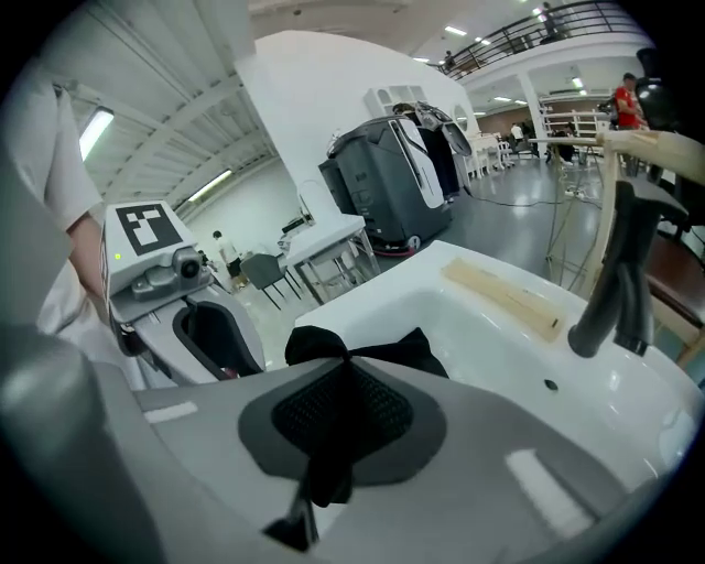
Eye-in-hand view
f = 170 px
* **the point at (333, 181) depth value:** 5 feet.
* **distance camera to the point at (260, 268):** 6 feet.
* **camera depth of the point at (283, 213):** 13 feet.
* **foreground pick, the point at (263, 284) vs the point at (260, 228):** The point at (263, 284).
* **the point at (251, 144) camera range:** 10 feet.
